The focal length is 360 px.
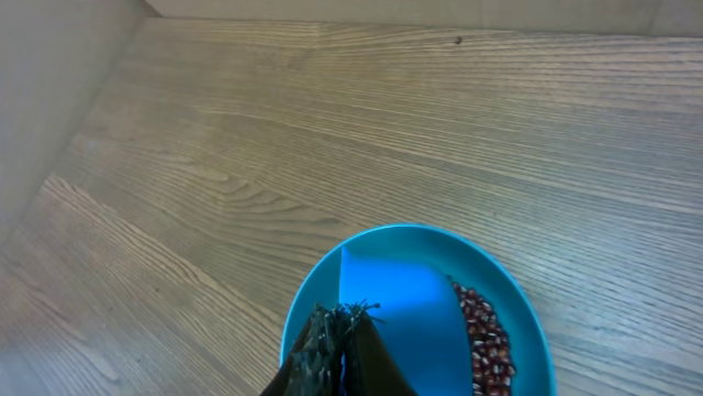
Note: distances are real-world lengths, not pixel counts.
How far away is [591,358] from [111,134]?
2.503 feet

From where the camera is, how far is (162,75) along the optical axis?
646 mm

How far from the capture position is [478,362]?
0.775ft

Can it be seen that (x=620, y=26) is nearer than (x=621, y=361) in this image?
No

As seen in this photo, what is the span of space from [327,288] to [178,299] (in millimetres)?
265

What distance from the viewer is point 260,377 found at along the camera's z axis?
35.6cm

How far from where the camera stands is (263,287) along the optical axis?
392 mm

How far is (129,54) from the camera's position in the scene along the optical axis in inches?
28.83

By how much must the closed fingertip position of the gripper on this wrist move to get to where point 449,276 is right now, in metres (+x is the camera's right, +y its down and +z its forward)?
(0.075, 0.024, 0.169)

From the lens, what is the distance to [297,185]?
42.2 cm

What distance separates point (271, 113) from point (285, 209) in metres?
0.15

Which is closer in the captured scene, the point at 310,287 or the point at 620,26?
the point at 310,287

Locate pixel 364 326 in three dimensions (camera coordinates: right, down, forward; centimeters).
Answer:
(0.4, 2.9, 8.1)

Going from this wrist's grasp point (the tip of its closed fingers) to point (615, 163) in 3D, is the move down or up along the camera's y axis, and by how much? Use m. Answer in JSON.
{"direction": "up", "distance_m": 0.062}

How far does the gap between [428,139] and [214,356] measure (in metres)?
0.33

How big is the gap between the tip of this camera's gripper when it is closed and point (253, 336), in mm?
320

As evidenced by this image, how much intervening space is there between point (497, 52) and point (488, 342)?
11.31 inches

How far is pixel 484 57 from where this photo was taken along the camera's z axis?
374mm

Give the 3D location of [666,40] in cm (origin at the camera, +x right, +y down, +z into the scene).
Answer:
(27.3, -13.4, 30.5)

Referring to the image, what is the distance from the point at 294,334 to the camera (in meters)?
0.25

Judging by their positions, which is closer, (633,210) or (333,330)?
(333,330)

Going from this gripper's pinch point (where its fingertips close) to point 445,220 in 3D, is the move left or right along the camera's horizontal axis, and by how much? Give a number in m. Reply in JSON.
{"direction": "right", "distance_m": 0.090}

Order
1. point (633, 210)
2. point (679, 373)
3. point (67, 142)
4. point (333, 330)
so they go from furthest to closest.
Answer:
point (67, 142), point (633, 210), point (679, 373), point (333, 330)

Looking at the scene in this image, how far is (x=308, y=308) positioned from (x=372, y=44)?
0.34m

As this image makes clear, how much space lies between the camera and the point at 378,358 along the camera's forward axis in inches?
2.61

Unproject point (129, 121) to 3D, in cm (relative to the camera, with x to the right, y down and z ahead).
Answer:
(-39.7, -13.5, 64.0)

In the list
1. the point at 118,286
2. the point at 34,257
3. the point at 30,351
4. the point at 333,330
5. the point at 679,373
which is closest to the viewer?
the point at 333,330
